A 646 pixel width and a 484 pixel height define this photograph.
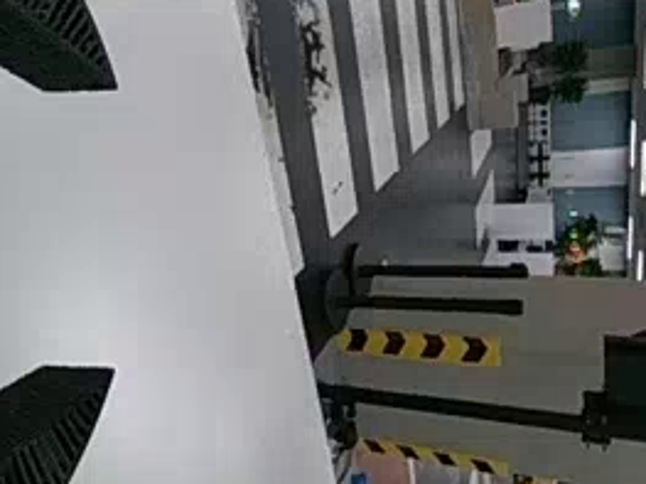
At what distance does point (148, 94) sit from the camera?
1.475ft

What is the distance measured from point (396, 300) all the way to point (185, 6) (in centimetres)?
214.3

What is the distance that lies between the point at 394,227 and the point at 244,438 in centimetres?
315.9

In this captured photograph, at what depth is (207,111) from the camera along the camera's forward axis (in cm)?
52.5

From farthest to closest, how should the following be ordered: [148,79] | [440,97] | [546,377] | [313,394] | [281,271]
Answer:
[440,97] > [546,377] > [313,394] > [281,271] > [148,79]

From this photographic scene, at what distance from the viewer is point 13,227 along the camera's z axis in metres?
0.339

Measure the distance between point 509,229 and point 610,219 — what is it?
8.236 metres

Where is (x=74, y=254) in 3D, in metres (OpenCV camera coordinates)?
(-0.181, 0.009, 0.383)

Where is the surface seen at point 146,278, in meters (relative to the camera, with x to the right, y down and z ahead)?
(-0.151, 0.031, 0.450)

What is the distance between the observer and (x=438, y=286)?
10.647ft

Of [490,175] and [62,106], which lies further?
[490,175]

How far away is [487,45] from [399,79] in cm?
386.2

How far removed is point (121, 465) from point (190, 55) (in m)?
0.368

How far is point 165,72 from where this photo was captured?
0.468m

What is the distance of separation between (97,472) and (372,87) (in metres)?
3.086

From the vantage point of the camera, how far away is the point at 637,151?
485.97 inches

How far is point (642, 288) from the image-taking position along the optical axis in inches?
107.46

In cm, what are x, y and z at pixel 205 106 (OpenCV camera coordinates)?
(-11.7, -13.4, 52.0)

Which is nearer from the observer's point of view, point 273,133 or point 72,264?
point 72,264

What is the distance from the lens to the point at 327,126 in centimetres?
265.3

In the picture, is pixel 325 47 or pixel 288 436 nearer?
pixel 288 436

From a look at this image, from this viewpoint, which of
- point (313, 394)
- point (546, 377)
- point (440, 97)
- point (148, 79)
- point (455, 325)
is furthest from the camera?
point (440, 97)

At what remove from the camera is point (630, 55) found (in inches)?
511.32
